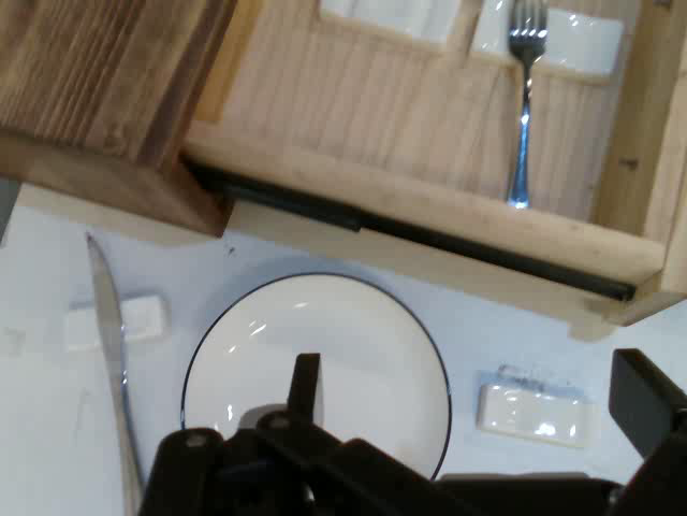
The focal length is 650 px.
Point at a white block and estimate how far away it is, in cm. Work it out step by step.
Position in the image: (535, 409)
Opposite edges: (480, 404), (591, 426)
Size in pixels = √((591 − 480)² + (426 − 404)²) = 113 px
Actual size ≈ 7.3 cm
Depth = focal length × actual size / size in pixels = 650 × 7.3 / 113 = 42.0 cm
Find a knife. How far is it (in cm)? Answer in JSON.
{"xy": [113, 366], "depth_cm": 48.4}
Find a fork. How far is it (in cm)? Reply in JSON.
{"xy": [524, 129], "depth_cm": 47.4}
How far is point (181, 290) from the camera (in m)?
0.50
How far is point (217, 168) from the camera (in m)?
0.43
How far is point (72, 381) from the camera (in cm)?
48.4
